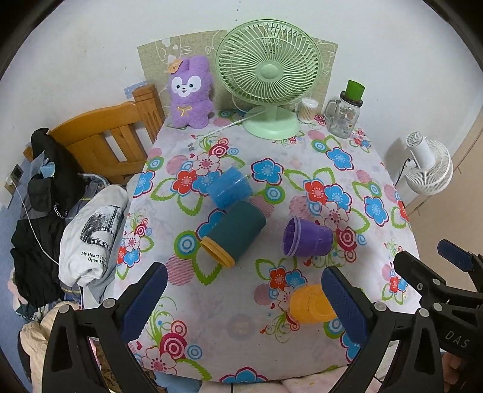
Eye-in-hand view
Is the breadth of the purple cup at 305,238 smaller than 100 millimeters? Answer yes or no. Yes
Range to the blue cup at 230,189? 334 millimeters
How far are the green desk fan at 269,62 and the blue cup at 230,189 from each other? 259 millimeters
